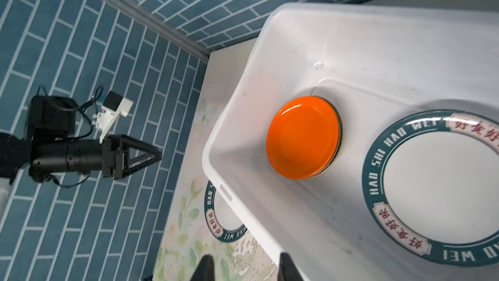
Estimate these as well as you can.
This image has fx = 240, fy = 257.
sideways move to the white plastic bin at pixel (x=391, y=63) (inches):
right: 9.6
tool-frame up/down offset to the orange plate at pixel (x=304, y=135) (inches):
down: 5.2
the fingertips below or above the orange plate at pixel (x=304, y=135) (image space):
below
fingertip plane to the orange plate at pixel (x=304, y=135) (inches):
13.4
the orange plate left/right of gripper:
right
